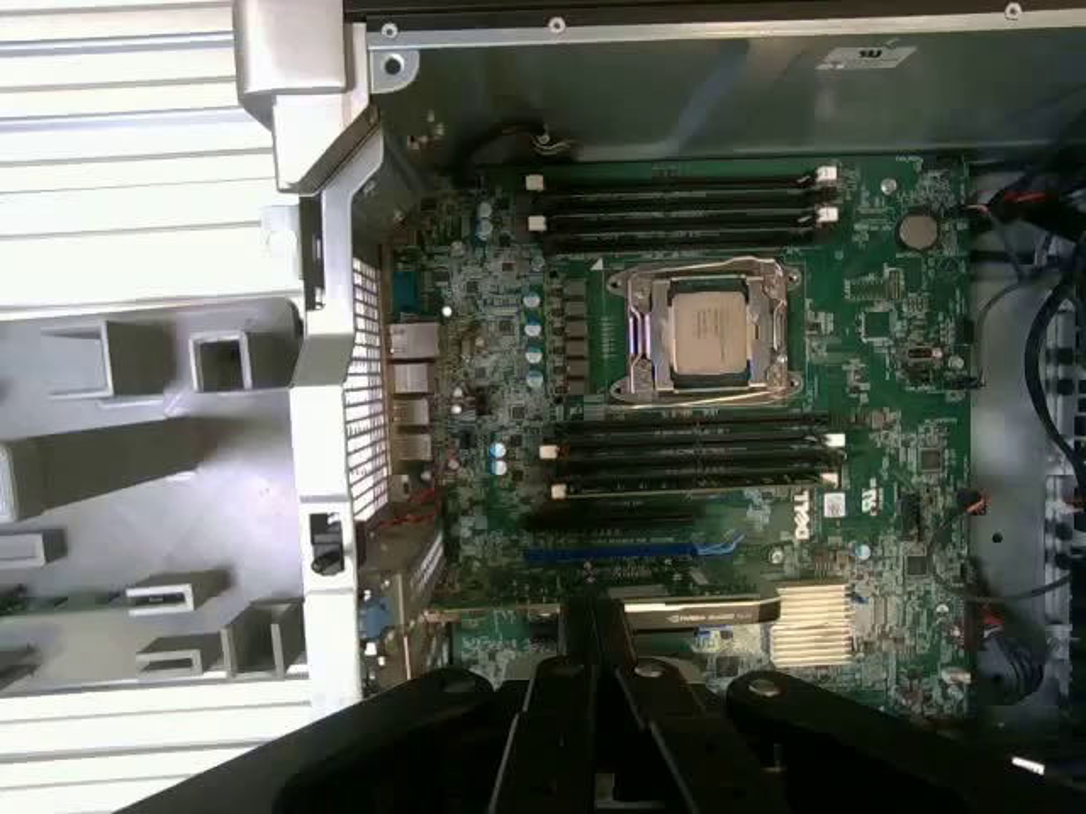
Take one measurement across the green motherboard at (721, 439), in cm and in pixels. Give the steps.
Actual size: about 28.7 cm
Opposite edges: (429, 447), (969, 434)
Size in the image = sqrt((969 - 429)^2 + (447 - 434)^2) = 540 px
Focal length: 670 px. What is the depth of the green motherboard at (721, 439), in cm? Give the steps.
Distance = focal length * actual size / size in the image = 670 * 28.7 / 540 = 35.6 cm
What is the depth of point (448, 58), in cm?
20.9
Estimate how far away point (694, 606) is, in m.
0.291
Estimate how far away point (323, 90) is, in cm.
20.1
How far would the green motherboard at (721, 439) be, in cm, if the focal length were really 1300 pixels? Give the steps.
Distance = focal length * actual size / size in the image = 1300 * 28.7 / 540 = 69.1 cm
